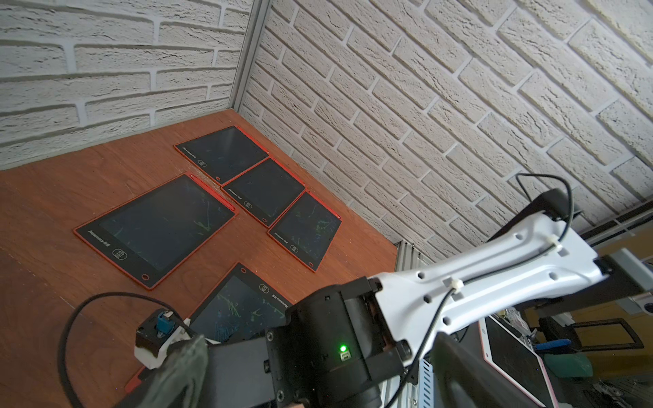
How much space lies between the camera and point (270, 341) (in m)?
0.177

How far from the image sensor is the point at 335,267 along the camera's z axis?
558mm

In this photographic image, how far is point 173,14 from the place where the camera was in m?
0.448

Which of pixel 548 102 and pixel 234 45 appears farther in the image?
pixel 234 45

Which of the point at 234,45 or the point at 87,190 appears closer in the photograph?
the point at 87,190

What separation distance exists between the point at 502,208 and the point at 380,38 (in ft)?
1.681

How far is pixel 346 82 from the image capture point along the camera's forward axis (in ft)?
1.990

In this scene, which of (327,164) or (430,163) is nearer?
(430,163)

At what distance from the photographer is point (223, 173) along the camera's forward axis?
1.830ft

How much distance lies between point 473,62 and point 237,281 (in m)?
0.649

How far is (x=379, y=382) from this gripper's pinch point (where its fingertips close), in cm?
9.7

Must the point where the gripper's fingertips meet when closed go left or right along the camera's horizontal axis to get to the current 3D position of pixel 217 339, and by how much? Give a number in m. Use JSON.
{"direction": "left", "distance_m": 0.162}

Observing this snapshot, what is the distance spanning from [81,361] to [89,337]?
26 mm

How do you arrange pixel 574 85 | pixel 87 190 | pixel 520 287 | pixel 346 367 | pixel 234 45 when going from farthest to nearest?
pixel 234 45, pixel 574 85, pixel 87 190, pixel 520 287, pixel 346 367

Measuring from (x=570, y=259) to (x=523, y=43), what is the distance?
1.573 ft

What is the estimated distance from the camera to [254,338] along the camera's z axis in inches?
6.88

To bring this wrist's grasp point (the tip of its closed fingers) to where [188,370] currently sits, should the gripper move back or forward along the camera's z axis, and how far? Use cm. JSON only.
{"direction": "back", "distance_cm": 1.7}

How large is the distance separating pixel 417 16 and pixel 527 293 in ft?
1.819

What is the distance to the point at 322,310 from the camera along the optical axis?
0.182 metres

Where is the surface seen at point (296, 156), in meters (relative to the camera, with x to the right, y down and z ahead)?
(-0.083, -0.166, 0.762)

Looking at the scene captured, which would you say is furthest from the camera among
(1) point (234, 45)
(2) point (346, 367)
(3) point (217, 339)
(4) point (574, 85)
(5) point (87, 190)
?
(1) point (234, 45)

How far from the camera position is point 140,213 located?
40.9cm

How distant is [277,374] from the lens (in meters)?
0.167

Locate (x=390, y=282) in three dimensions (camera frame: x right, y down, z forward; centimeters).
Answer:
(5.8, 5.7, 19.2)

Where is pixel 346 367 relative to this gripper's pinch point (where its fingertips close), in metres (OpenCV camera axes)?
(0.017, 0.052, 0.064)

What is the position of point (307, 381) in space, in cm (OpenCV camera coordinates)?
(-1.1, 12.2, 17.4)

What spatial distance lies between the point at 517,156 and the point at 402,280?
1.844 feet
